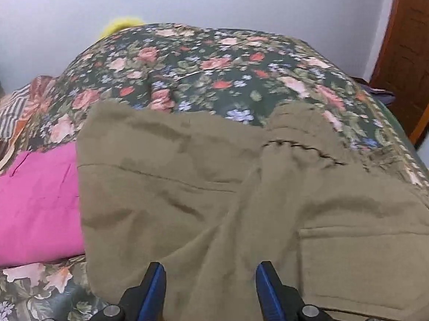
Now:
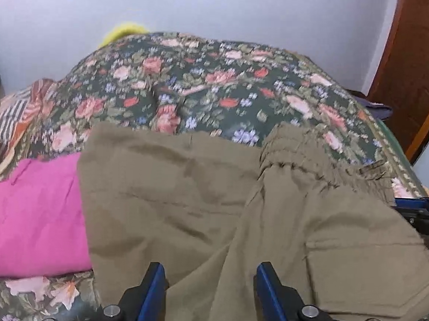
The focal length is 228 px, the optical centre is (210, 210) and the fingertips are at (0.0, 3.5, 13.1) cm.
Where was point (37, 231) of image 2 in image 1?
[34, 219]
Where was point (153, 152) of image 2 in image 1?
[150, 128]
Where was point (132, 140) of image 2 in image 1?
[130, 117]
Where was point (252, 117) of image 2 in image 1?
[245, 97]
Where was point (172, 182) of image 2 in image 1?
[168, 158]
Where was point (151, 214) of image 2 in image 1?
[145, 189]
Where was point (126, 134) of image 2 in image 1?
[125, 112]
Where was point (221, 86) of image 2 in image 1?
[216, 70]
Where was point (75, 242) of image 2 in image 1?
[69, 227]
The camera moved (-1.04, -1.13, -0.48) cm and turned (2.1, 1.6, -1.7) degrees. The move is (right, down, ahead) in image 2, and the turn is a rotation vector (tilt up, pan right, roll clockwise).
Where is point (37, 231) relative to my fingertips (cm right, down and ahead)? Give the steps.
Same point in image 1: (34, 219)
Lens distortion: too large to triangulate
Depth by eye ≈ 17.1 cm
Right of the camera ≈ -16.6 cm
Down from the camera ≈ 2.0 cm
From the fingertips = (right, down, depth) - fingertips = (-16.6, 2.0, 17.1) - (0.0, 3.5, 13.1) = (-16.6, -1.5, 4.0) cm
Would closing now pinch that exact spot? no
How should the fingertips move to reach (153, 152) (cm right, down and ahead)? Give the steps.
Same point in image 1: (150, 128)
Lens distortion: too large to triangulate
Depth by eye ≈ 17.3 cm
Right of the camera ≈ -4.5 cm
Down from the camera ≈ -4.7 cm
From the fingertips = (right, down, depth) - fingertips = (-4.5, -4.7, 17.3) - (0.0, 3.5, 13.1) = (-4.5, -8.2, 4.2) cm
Would closing now pinch that exact spot? no
